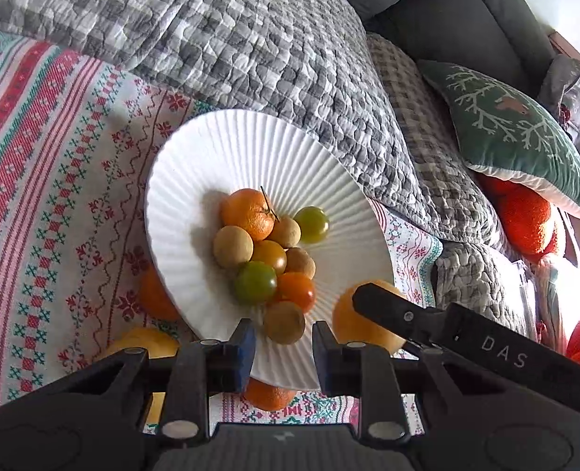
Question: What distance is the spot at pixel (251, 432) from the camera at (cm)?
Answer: 6 centimetres or so.

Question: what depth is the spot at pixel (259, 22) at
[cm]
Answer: Close to 30 centimetres.

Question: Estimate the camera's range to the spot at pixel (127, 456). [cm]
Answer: 5 centimetres from the camera.

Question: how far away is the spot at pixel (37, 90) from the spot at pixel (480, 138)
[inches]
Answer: About 22 inches apart.

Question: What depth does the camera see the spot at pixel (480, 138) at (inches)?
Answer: It's 19 inches away.

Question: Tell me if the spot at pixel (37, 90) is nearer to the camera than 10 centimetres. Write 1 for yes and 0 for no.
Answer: 0

